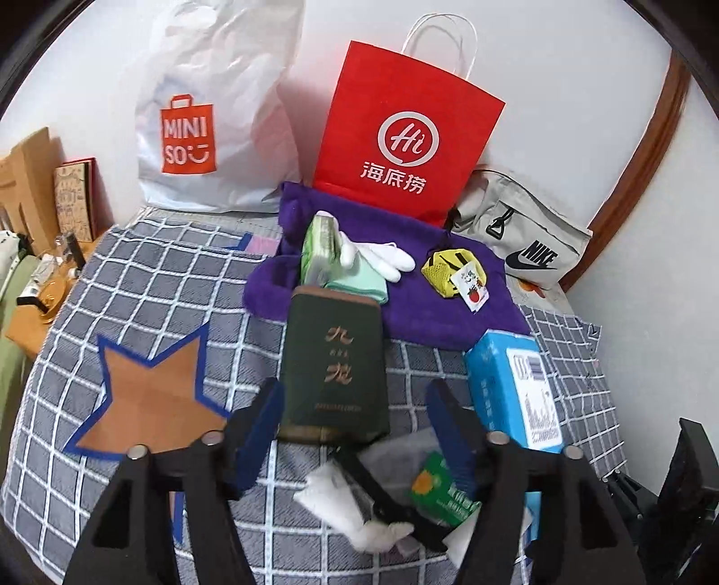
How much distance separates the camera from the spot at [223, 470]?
6.2 cm
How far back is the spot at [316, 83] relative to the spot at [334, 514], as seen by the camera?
17.1 cm
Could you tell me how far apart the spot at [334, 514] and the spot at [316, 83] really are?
55.3 cm
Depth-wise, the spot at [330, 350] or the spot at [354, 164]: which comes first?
The spot at [330, 350]
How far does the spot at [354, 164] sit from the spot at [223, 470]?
39.5 cm
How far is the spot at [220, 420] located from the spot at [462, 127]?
44.8 cm
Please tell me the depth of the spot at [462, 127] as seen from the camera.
30.2 cm
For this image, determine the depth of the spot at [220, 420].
19.9 cm
